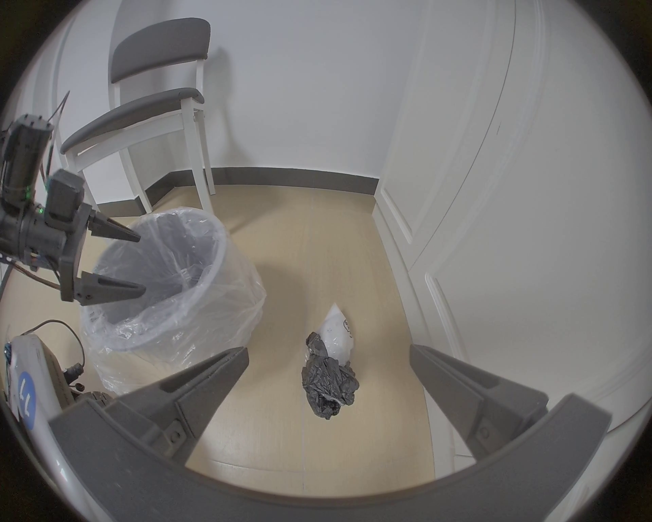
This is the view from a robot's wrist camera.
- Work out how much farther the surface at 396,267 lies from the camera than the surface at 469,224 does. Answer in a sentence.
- The front-to-back separation from the surface at 469,224 back to the surface at 396,267 is 273 mm.
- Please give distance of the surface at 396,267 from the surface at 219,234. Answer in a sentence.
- The segment joining the surface at 396,267 and the surface at 219,234 has a length of 461 mm.
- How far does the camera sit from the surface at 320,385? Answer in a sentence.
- Judging by eye, the surface at 320,385 is 229 mm from the camera.
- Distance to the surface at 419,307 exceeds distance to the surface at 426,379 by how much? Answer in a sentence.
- In this image, the surface at 419,307 is behind the surface at 426,379 by roughly 297 mm.
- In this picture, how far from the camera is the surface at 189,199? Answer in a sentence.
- The distance between the camera and the surface at 189,199 comes out to 674 mm.
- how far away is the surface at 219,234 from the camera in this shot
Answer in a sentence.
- The surface at 219,234 is at a depth of 204 mm.
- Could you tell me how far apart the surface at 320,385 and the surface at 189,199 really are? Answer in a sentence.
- The 3D distance between the surface at 320,385 and the surface at 189,199 comes to 907 mm.
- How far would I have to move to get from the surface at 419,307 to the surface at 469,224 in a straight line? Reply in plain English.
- Straight-line distance, the surface at 419,307 to the surface at 469,224: 215 mm.
